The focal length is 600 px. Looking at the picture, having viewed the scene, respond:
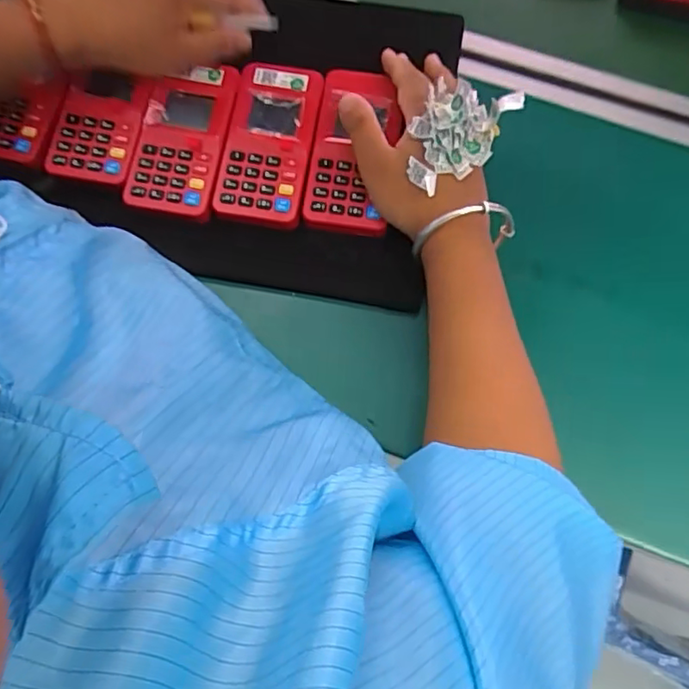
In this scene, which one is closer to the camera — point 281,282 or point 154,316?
point 154,316

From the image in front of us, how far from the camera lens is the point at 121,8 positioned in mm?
408

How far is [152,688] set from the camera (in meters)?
0.145

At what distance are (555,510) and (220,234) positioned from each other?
0.932ft

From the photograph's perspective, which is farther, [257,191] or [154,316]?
[257,191]

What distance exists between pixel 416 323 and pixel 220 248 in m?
0.149

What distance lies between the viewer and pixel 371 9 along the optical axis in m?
0.481

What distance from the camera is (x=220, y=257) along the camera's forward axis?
16.72 inches

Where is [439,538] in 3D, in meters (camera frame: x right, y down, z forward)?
(0.041, 0.084, 0.261)

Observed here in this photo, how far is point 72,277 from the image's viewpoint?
10.42 inches

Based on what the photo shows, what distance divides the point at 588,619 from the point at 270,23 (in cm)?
42.8

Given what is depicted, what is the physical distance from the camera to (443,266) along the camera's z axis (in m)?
0.389

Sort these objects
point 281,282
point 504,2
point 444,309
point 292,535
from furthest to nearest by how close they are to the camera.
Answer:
point 504,2, point 281,282, point 444,309, point 292,535

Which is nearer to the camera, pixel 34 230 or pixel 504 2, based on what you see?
pixel 34 230

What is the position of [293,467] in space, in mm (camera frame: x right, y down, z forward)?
(-20, 48, 236)

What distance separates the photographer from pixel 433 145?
1.236ft

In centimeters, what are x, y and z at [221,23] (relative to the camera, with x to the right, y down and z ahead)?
(-8.8, -23.0, 42.9)

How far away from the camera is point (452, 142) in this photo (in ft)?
1.244

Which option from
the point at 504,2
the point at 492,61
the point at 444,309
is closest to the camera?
the point at 444,309

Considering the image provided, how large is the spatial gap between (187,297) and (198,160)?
0.159m

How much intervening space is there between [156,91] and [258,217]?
0.406 ft

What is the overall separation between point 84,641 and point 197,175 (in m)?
0.341

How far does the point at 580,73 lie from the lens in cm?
46.8
